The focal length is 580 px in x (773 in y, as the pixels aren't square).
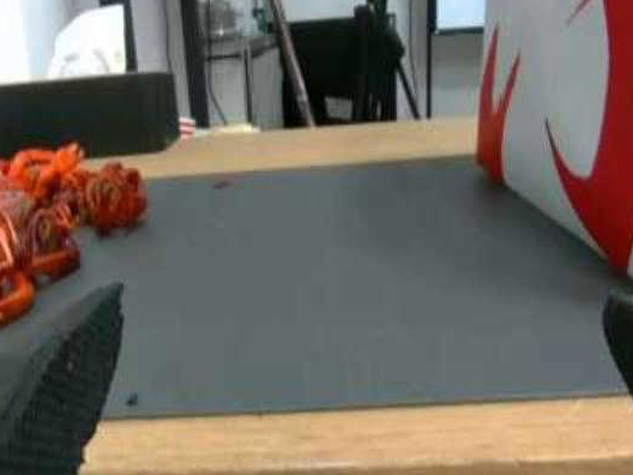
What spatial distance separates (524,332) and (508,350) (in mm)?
16

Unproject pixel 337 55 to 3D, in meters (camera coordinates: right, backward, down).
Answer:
(0.098, -2.723, -0.629)

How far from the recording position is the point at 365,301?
12.12 inches

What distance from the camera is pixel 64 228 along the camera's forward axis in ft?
1.323

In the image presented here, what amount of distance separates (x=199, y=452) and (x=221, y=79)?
68.21 inches

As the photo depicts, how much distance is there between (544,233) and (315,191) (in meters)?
0.213

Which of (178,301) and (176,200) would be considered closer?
(178,301)

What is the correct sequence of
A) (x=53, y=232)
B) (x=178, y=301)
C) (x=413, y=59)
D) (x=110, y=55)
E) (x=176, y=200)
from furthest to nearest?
(x=413, y=59) > (x=110, y=55) > (x=176, y=200) > (x=53, y=232) > (x=178, y=301)

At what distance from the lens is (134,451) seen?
0.700 ft

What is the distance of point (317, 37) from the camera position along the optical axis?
9.019 feet

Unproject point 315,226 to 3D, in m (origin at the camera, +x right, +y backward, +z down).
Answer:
(0.000, -0.430, -0.006)

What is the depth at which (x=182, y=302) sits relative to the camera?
32.7 centimetres

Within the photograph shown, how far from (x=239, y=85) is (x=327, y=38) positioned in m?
0.949

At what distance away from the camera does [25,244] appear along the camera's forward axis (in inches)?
15.68

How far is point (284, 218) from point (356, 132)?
343 millimetres

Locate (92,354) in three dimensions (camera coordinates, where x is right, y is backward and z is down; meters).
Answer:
(-0.041, -0.106, 0.016)

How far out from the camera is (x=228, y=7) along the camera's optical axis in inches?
76.88

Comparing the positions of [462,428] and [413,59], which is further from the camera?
[413,59]

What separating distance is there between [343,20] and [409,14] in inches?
11.74

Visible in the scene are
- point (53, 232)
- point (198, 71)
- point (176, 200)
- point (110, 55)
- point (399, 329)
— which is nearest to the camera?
point (399, 329)

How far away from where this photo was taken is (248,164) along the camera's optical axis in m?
0.646

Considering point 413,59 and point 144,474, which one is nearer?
point 144,474

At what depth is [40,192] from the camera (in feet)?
1.631
